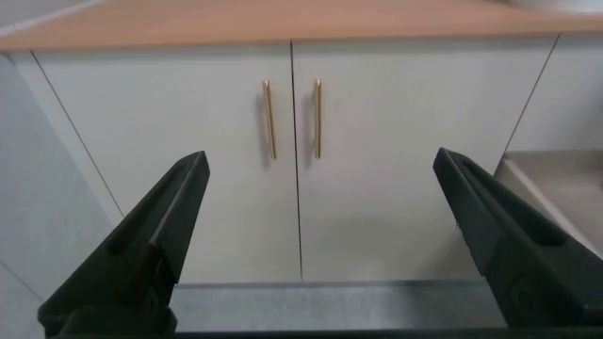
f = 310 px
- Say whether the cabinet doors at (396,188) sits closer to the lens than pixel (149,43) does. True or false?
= false
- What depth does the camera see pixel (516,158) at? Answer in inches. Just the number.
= 23.4
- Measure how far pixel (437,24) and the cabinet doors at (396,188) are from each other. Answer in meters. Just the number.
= 0.319
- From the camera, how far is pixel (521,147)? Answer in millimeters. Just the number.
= 574
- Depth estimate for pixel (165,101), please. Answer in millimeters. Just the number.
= 516
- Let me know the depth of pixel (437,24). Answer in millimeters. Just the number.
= 450
